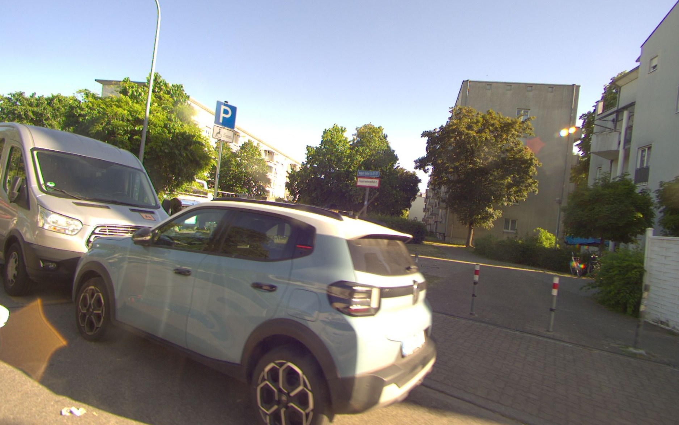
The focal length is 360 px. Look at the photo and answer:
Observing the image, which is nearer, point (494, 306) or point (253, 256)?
point (253, 256)

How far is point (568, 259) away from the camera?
18.1 m

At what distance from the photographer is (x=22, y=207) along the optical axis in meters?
4.76

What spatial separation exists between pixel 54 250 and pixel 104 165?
1.96 meters

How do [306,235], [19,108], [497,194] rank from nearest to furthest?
[306,235] → [19,108] → [497,194]

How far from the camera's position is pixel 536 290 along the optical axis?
10554 millimetres

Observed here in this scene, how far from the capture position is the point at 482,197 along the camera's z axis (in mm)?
30782

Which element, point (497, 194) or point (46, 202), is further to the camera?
point (497, 194)

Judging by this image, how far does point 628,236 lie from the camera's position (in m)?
18.4

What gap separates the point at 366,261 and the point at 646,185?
25.4 m

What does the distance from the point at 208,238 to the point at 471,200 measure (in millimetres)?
30808

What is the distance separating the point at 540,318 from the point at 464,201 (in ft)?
84.3

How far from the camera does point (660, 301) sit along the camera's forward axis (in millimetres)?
7428

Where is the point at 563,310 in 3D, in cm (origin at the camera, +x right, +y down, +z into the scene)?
(510, 215, 803)

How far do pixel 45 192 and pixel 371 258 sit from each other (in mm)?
5832

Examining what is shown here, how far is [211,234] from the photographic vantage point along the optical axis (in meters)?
3.00

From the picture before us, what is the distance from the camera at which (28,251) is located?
448 cm

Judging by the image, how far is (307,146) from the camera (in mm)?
35033

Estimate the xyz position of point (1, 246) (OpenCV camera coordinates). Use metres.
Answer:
(-4.75, 0.47, 5.06)

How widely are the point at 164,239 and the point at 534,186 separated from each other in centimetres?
3432

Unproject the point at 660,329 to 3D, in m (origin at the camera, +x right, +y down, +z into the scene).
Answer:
(6.50, 2.28, 7.10)

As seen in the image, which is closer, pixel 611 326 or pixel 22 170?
pixel 22 170

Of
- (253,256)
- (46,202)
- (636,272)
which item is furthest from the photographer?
(636,272)
